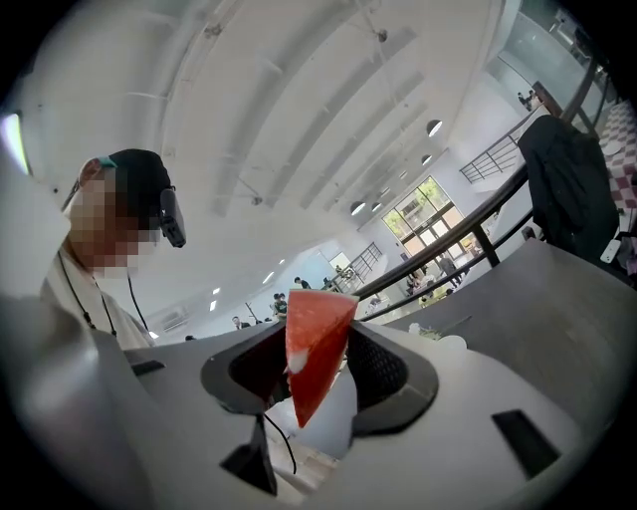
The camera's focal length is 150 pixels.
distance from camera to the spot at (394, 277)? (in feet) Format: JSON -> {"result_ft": 2.8}
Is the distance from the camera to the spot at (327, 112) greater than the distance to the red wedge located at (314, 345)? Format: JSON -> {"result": true}
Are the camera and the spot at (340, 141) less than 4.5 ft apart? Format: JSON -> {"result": false}
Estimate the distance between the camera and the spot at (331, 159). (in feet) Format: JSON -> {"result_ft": 11.9}
